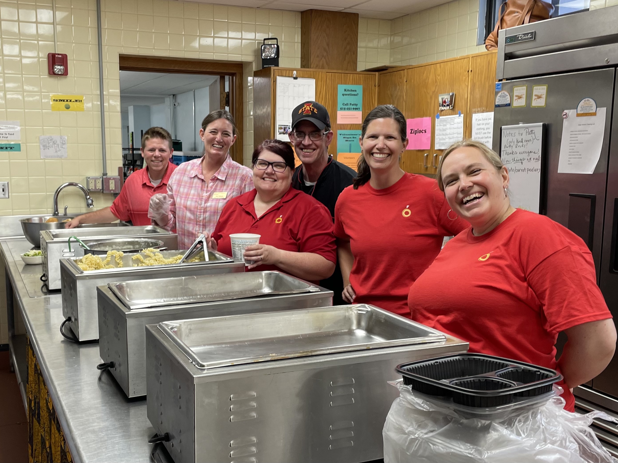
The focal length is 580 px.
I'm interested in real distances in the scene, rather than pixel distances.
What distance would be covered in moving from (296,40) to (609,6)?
2914 millimetres

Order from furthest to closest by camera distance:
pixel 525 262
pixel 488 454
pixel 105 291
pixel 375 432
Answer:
1. pixel 105 291
2. pixel 525 262
3. pixel 375 432
4. pixel 488 454

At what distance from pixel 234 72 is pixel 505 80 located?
8.85 feet

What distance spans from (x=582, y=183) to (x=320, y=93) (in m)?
2.61

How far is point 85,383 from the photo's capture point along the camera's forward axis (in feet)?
5.10

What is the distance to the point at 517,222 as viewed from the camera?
4.73 ft

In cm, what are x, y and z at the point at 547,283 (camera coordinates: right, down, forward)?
(54, 12, 132)

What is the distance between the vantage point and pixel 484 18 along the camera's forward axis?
3.94 m

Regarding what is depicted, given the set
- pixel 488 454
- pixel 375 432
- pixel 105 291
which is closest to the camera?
pixel 488 454

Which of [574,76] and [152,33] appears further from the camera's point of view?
[152,33]

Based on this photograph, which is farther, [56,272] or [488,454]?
[56,272]

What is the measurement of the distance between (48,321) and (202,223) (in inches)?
39.7

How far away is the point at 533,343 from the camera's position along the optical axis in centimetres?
142

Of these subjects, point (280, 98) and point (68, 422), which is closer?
point (68, 422)

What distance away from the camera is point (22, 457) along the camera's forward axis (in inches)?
122

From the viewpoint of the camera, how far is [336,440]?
44.0 inches

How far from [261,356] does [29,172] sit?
12.6 ft

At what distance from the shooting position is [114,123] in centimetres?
450

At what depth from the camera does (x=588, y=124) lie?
250 centimetres

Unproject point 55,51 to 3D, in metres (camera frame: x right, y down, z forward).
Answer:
(-1.86, -1.32, 4.24)

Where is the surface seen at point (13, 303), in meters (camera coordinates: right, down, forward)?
(-2.14, 0.52, 4.19)

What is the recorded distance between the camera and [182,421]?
1.05 meters

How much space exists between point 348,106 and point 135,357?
12.3 ft
